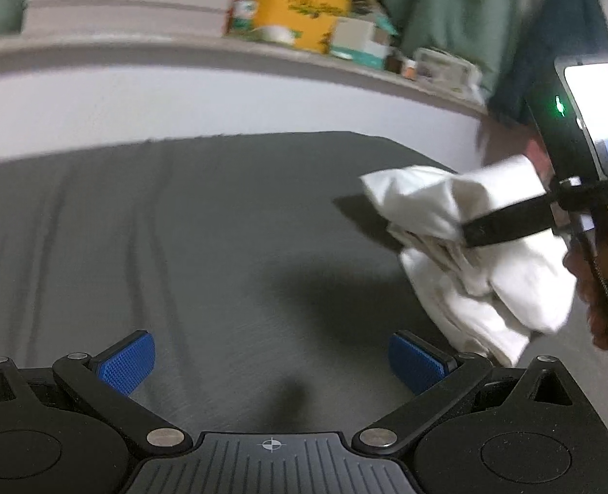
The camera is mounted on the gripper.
**What's the distance from my viewpoint to the yellow box @ column 301, row 14?**
94.1cm

**Which is closer to where the photo was taken from, the dark grey sheet @ column 126, row 240 or the spot at pixel column 332, row 350?**
The spot at pixel column 332, row 350

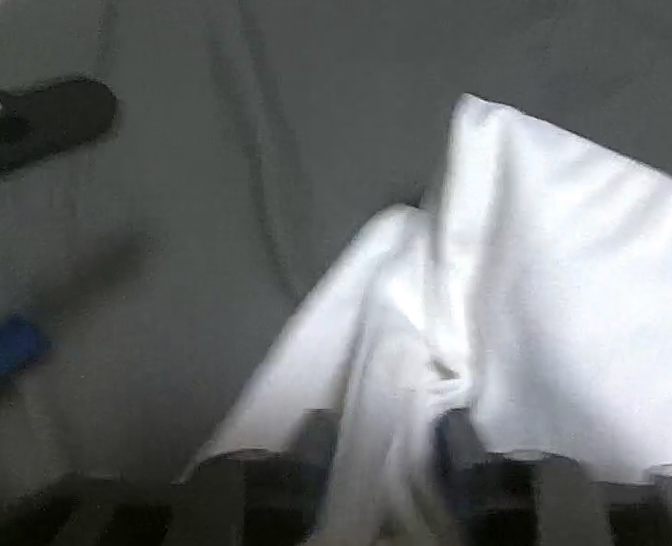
**What's the distance from my viewpoint to the spot at pixel column 408, row 83?**
28.3cm

**Which is closer to where the photo was taken from, the spot at pixel column 201, row 390 or the spot at pixel column 86, row 535?**
The spot at pixel column 86, row 535

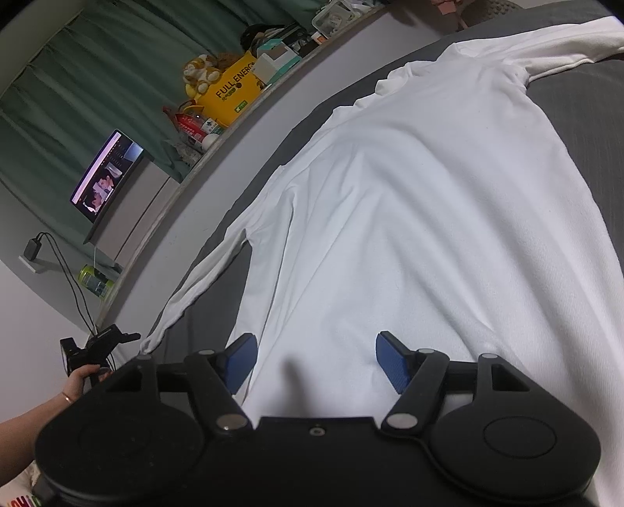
**What's the distance from my viewpoint to the green drink can @ column 95, row 281?**
64.0cm

**Which is closer to where the photo was taken from, the spot at pixel column 209, row 183 or the white long-sleeved knit shirt @ column 409, row 218?**
The white long-sleeved knit shirt @ column 409, row 218

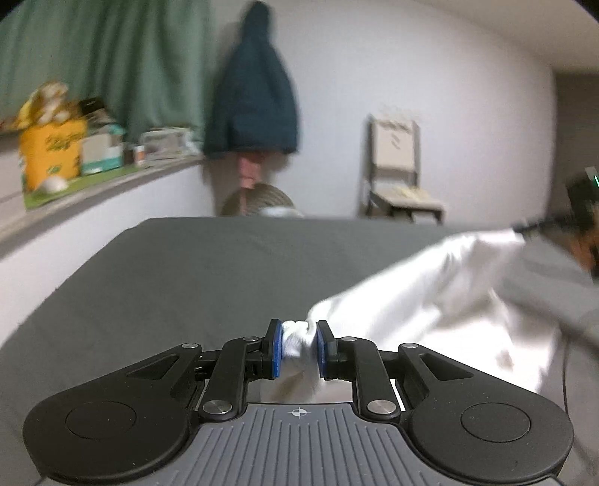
**What's the distance from my viewpoint to the spot at pixel column 322, row 142?**
173.7cm

**Which is closer to where the photo was taken from, the shared grey bed @ column 209, row 268 or the spot at pixel column 228, row 108?**
The shared grey bed @ column 209, row 268

